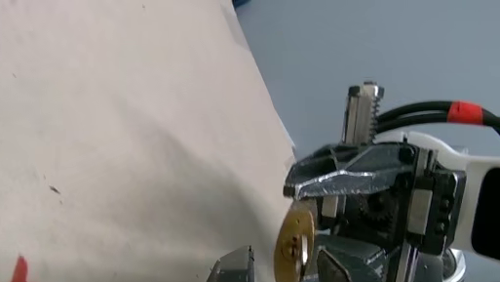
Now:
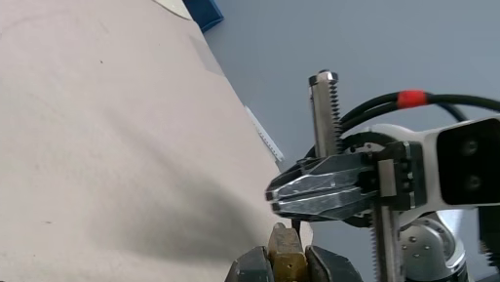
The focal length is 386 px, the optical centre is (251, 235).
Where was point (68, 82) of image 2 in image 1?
[115, 25]
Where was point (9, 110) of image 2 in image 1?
[64, 38]
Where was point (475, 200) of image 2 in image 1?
moved
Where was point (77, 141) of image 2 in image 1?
[120, 81]
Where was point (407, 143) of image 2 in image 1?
moved
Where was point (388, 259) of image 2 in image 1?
moved
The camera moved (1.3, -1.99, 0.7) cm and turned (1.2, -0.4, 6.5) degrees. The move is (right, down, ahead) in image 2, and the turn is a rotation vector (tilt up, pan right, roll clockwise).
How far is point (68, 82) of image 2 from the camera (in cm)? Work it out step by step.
Same point in image 1: (115, 25)
Lens distortion: small
Without the rotation = (115, 25) rotated by (-1.2, 0.4, -6.5) degrees = (97, 52)
Disparity in y = 52 - 82 = -30 px
Pixels from centre = 52 - 235 = -183 px
Depth = (focal length * move down - pixels from centre * move ahead) / disparity = (386 * (-1.99) - (-183) * 0.7) / (-30) = (-768.14 - (-128.1)) / (-30) = -640.04 / (-30) = 21.3 cm
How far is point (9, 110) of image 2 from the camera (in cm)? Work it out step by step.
Same point in image 1: (64, 38)
Lens distortion: small
Without the rotation = (64, 38) rotated by (-1.2, 0.4, -6.5) degrees = (49, 71)
Disparity in x = 49 - 9 = 40 px
Pixels from centre = 49 - 251 = -202 px
Depth = (focal length * move right - pixels from centre * move ahead) / disparity = (386 * 1.3 - (-202) * 0.7) / 40 = (501.8 - (-141.4)) / 40 = 643.2 / 40 = 16.1 cm
